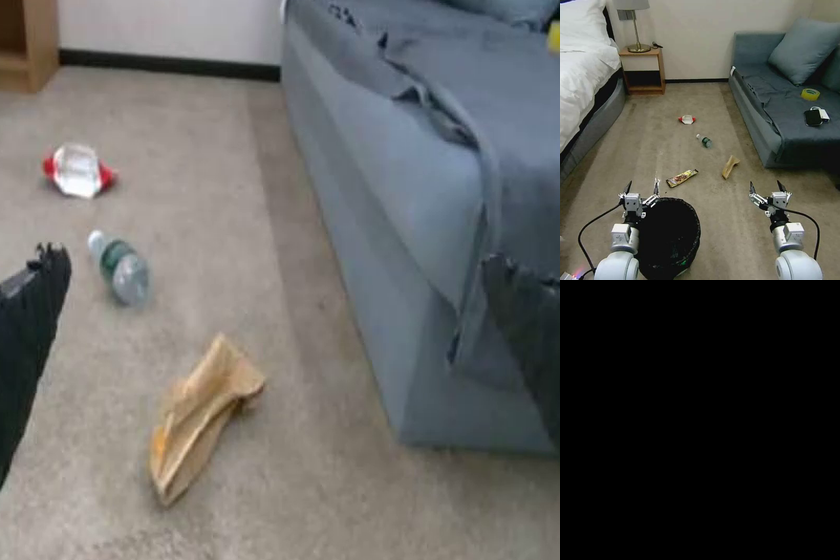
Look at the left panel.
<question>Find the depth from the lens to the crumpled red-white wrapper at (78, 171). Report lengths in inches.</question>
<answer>43.5</answer>
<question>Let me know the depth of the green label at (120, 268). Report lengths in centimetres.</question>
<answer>80.2</answer>
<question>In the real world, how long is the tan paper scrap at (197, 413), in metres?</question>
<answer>0.180</answer>
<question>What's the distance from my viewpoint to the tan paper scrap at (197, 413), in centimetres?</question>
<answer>60.9</answer>
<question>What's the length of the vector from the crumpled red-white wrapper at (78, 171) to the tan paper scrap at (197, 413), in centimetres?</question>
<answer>64.9</answer>
